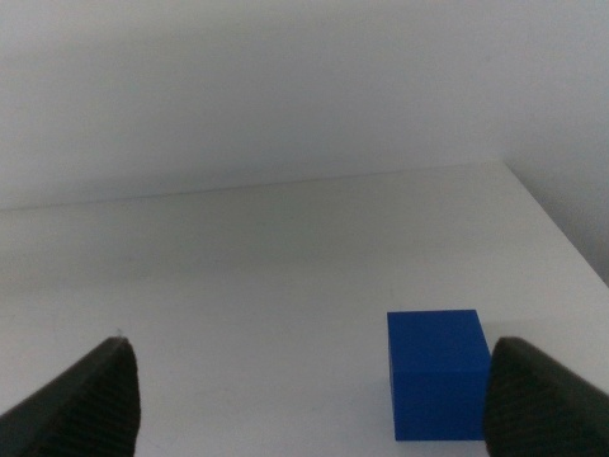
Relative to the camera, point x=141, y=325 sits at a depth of 17.0 inches.
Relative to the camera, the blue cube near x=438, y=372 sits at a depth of 11.4 inches.
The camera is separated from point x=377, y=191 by 24.3 inches.
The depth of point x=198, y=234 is 22.1 inches.
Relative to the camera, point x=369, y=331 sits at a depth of 16.1 inches.
